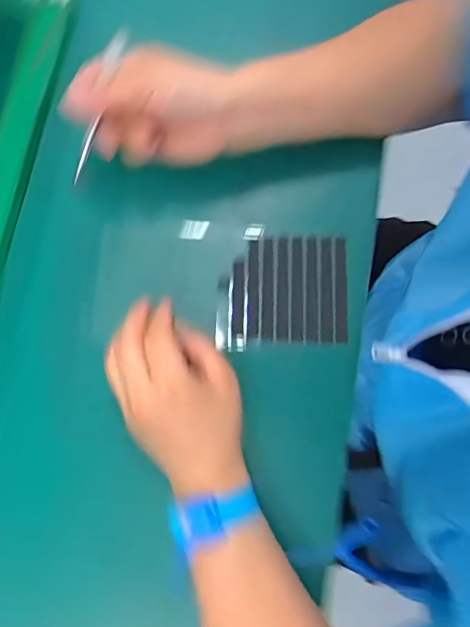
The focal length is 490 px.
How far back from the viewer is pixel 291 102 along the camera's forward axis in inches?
14.45

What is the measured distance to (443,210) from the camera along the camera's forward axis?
69.4cm

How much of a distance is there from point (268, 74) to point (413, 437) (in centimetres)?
27.0

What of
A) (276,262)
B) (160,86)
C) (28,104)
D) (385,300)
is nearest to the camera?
(160,86)

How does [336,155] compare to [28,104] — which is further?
[28,104]

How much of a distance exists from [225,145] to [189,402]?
19.8cm

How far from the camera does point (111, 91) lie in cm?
34.7

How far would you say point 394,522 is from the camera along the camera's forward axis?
434 mm

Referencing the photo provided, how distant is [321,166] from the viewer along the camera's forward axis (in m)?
0.403

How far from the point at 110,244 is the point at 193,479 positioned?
0.726 ft

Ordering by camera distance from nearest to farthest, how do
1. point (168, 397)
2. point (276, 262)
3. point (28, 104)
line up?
point (168, 397), point (276, 262), point (28, 104)

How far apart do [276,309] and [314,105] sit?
16.0 centimetres

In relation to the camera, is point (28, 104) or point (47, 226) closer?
point (47, 226)

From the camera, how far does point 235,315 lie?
0.398 meters

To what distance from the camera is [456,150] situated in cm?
63.2

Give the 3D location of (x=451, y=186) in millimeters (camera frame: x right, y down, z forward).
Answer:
(297, -174, 672)

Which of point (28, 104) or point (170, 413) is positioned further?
point (28, 104)

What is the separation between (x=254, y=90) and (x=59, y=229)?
20.0 centimetres

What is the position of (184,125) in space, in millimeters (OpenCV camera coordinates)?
(-37, -138, 360)

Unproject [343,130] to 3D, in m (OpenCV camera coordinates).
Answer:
(0.087, -0.147, 0.393)

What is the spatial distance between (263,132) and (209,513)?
0.278 meters

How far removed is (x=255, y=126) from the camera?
37.1cm

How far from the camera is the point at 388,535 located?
437 millimetres
